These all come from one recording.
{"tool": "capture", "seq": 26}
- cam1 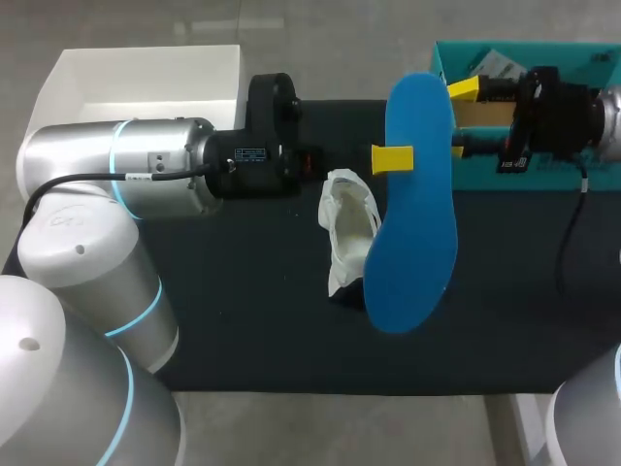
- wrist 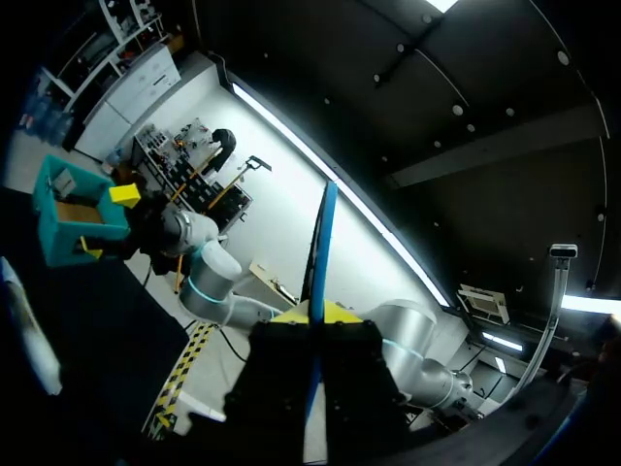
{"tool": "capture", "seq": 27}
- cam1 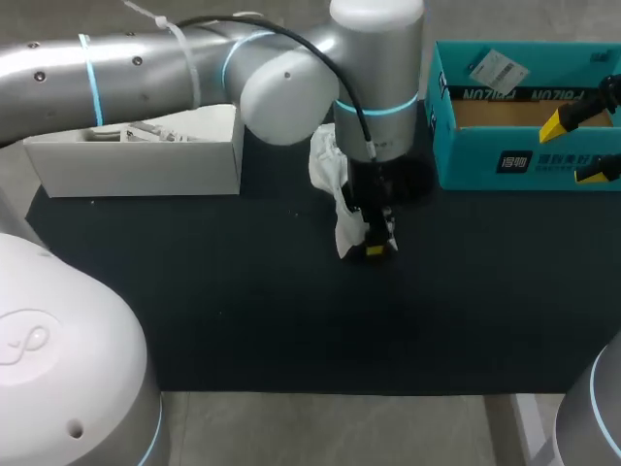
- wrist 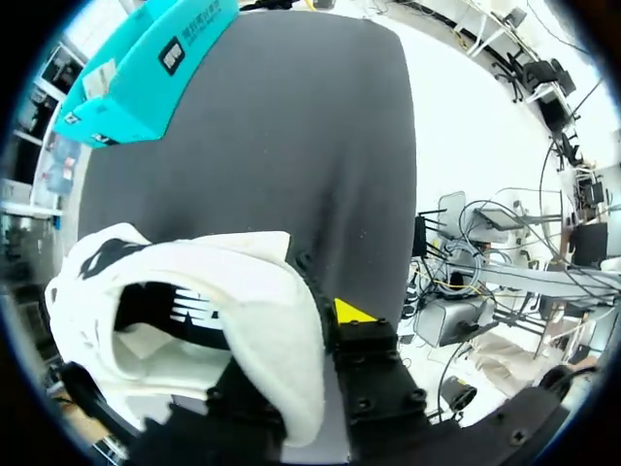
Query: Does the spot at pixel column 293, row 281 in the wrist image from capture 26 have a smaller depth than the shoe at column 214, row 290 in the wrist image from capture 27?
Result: no
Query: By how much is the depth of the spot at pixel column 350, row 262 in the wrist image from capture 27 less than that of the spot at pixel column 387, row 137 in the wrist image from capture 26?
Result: 2.3 m
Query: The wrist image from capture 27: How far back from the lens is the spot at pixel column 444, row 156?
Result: about 1.1 m
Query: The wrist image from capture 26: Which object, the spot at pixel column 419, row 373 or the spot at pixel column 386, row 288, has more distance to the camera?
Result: the spot at pixel column 386, row 288
